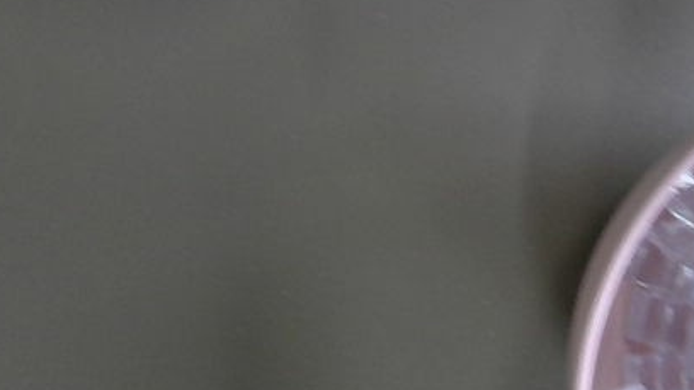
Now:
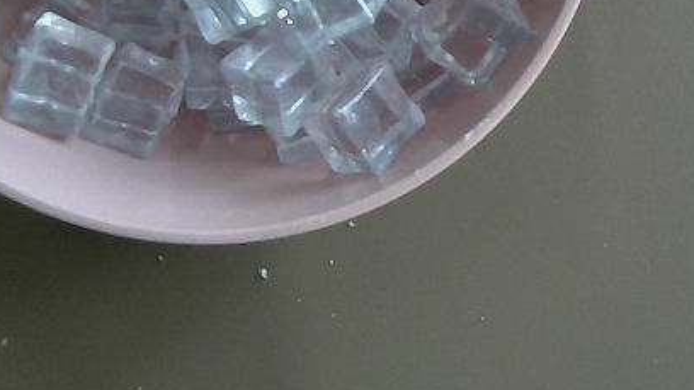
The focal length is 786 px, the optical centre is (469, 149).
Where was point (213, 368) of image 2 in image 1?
out of view
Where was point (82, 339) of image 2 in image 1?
out of view
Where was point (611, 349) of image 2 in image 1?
out of view
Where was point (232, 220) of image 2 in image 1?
out of view
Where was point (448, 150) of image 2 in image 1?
out of view
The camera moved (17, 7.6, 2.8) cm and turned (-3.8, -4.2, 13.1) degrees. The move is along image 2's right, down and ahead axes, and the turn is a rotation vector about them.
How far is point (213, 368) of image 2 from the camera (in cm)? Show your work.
In image 1: out of view, so can't triangulate
Depth by eye ≈ 30.0 cm
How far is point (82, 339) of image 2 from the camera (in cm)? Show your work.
In image 1: out of view, so can't triangulate
Depth by eye ≈ 29.6 cm
